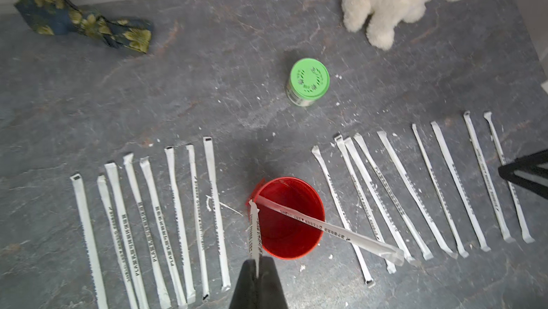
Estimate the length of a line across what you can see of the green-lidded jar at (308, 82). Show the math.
True size ~ 6.7 cm
Edge pixels: (289, 76), (327, 89)
Size in pixels = sqrt((327 - 289)**2 + (89 - 76)**2) = 40 px
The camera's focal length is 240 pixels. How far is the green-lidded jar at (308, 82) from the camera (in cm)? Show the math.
Depth = focal length * true size / size in pixels = 240 * 6.7 / 40 = 40.2 cm
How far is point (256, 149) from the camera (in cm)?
42.3
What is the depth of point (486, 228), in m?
0.433
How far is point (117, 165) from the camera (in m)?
0.397
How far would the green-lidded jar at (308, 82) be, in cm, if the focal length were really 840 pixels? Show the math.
Depth = focal length * true size / size in pixels = 840 * 6.7 / 40 = 140.7 cm
